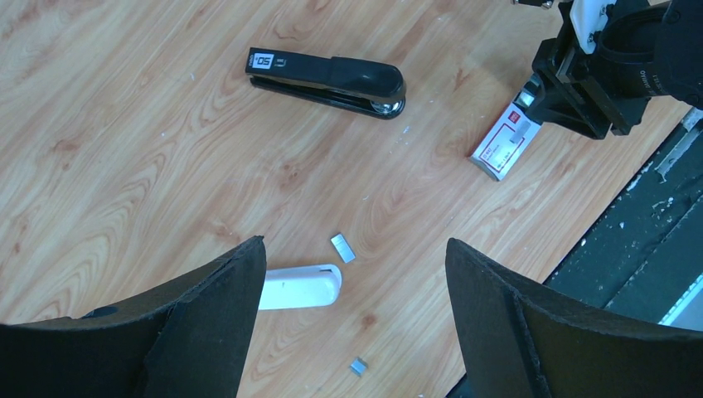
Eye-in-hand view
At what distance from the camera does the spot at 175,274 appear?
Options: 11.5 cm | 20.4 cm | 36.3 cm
36.3 cm
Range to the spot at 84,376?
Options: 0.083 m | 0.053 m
0.053 m
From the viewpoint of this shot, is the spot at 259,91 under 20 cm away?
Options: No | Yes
No
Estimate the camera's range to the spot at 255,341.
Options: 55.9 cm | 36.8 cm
36.8 cm
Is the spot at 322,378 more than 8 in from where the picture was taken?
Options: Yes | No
Yes
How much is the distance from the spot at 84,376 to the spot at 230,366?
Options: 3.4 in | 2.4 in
2.4 in
